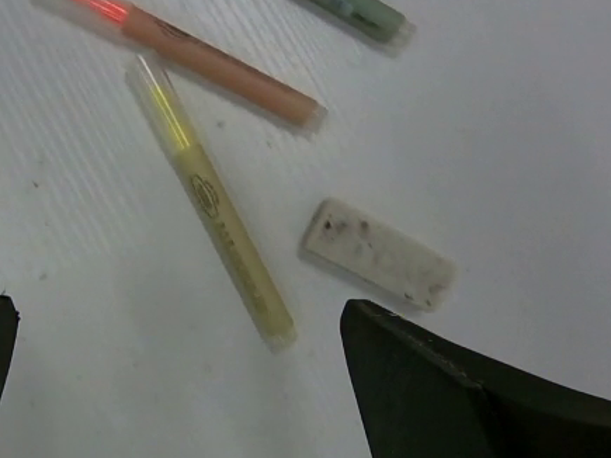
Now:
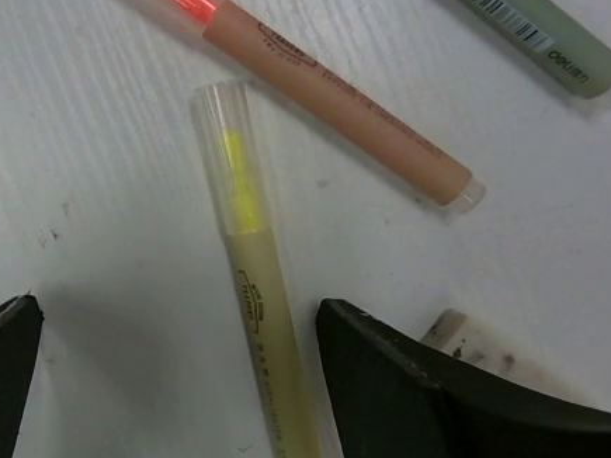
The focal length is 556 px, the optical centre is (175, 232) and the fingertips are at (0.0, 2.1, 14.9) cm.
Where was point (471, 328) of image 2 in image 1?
[334, 206]
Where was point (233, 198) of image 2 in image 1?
[170, 128]
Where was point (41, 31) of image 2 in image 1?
[11, 43]
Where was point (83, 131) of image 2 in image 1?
[47, 107]
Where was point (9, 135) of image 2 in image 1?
out of view
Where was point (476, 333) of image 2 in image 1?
[339, 209]
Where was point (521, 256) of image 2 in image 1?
[361, 154]
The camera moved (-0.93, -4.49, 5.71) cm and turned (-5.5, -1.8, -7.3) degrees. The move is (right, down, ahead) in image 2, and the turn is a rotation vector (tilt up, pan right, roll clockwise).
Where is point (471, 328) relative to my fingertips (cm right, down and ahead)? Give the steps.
Match in image 1: (334, 206)
Lens distortion: small
Without the rotation = (334, 206) rotated by (5.5, 1.8, 7.3) degrees = (360, 174)
Parallax in y = 174 - 328 = -154 px
Pixels from centre = 174 - 232 = -58 px
Depth = (focal length × move down - pixels from centre × move ahead) / parallax = (556 × (-4.49) - (-58) × 5.71) / (-154) = (-2496.44 - (-331.18)) / (-154) = -2165.26 / (-154) = 14.1 cm
Right of the camera = (x - centre x) × depth / focal length = (471 - 175) × 14.1 / 556 = 7.5 cm
Down from the camera = (y - centre y) × depth / focal length = (328 - 232) × 14.1 / 556 = 2.4 cm
Offset = (right, down, depth) - fingertips = (7.5, 2.4, 14.1) - (0.0, 2.1, 14.9) = (7.5, 0.3, -0.8) cm
Between the fingers? no
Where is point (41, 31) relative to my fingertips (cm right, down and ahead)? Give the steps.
Match in image 1: (11, 43)
Lens distortion: small
Without the rotation = (11, 43) rotated by (5.5, 1.8, 7.3) degrees = (53, -36)
Parallax in y = -36 - 31 = -67 px
Pixels from centre = -36 - 232 = -268 px
Depth = (focal length × move down - pixels from centre × move ahead) / parallax = (556 × (-4.49) - (-268) × 5.71) / (-67) = (-2496.44 - (-1530.28)) / (-67) = -966.16 / (-67) = 14.4 cm
Right of the camera = (x - centre x) × depth / focal length = (41 - 175) × 14.4 / 556 = -3.5 cm
Down from the camera = (y - centre y) × depth / focal length = (31 - 232) × 14.4 / 556 = -5.2 cm
Offset = (right, down, depth) - fingertips = (-3.5, -5.2, 14.4) - (0.0, 2.1, 14.9) = (-3.5, -7.3, -0.5) cm
Between the fingers? no
